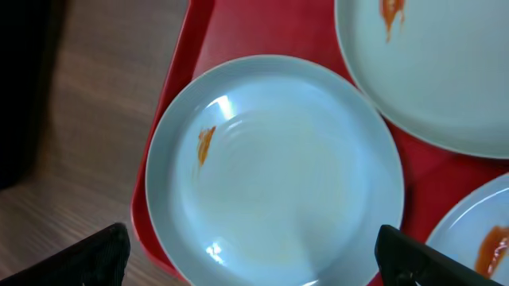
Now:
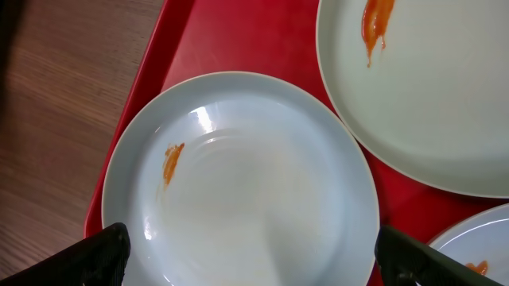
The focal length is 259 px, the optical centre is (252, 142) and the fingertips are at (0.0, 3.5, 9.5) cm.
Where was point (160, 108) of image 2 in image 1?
[191, 96]
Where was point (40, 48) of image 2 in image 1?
[82, 49]
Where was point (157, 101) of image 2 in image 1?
[188, 89]
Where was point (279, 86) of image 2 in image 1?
[301, 65]
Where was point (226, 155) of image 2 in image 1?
[253, 135]
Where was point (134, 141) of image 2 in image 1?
[169, 129]
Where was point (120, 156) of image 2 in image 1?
[158, 143]
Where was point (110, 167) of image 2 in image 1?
[150, 153]
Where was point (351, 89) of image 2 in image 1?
[372, 64]
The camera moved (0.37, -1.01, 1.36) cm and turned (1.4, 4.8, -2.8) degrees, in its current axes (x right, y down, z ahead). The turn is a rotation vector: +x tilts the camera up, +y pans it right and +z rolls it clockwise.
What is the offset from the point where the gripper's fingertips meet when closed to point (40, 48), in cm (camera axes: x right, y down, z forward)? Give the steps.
Match in image 1: (82, 49)
Lens distortion: small
Without the rotation = (82, 49) rotated by (-1.4, -4.8, 2.8) degrees = (56, 42)
Parallax in x = 56 - 40 = 16 px
Pixels from centre = 56 - 252 = -196 px
Depth = (focal length · move right - pixels from centre · move ahead) / parallax = (259 · 0.37 - (-196) · 1.36) / 16 = (95.83 - (-266.56)) / 16 = 362.39 / 16 = 22.6 cm
Right of the camera ≈ -18.7 cm
Down from the camera ≈ -8.4 cm
From the fingertips = (right, down, depth) - fingertips = (-18.7, -8.4, 22.6) - (0.0, 3.5, 9.5) = (-18.7, -11.9, 13.1) cm
Between the fingers? no
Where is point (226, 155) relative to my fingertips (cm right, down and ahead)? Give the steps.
Match in image 1: (253, 135)
Lens distortion: small
Without the rotation = (253, 135) rotated by (-1.4, -4.8, 2.8) degrees = (231, 141)
Parallax in y = 141 - 155 = -14 px
Pixels from centre = 141 - 142 = -1 px
Depth = (focal length · move down - pixels from centre · move ahead) / parallax = (259 · (-1.01) - (-1) · 1.36) / (-14) = (-261.59 - (-1.36)) / (-14) = -260.23 / (-14) = 18.6 cm
Right of the camera = (x - centre x) · depth / focal length = (226 - 252) · 18.6 / 259 = -1.9 cm
Down from the camera = (y - centre y) · depth / focal length = (155 - 142) · 18.6 / 259 = 0.9 cm
From the fingertips = (right, down, depth) - fingertips = (-1.9, 0.9, 18.6) - (0.0, 3.5, 9.5) = (-1.9, -2.6, 9.1) cm
Between the fingers? no
